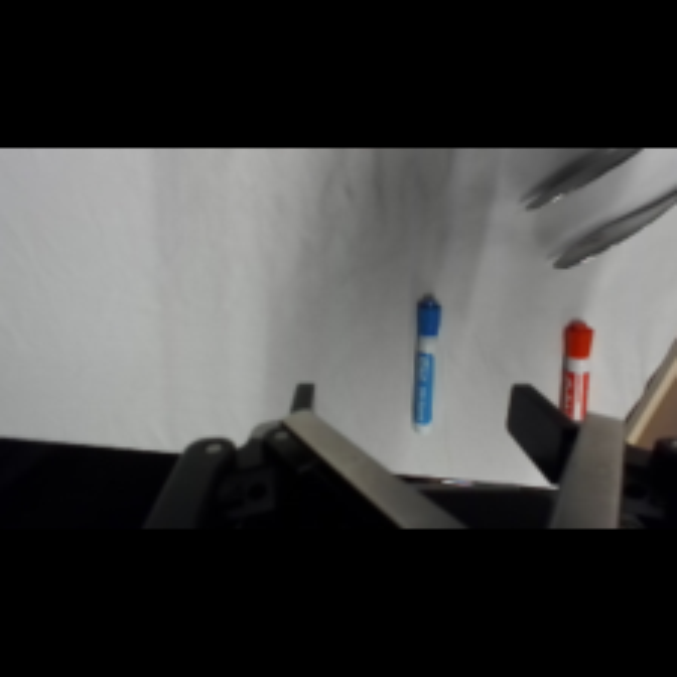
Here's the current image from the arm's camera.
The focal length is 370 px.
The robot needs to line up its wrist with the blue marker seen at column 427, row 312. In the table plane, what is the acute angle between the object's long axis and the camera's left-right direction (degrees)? 87 degrees
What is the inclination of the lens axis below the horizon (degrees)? 70 degrees
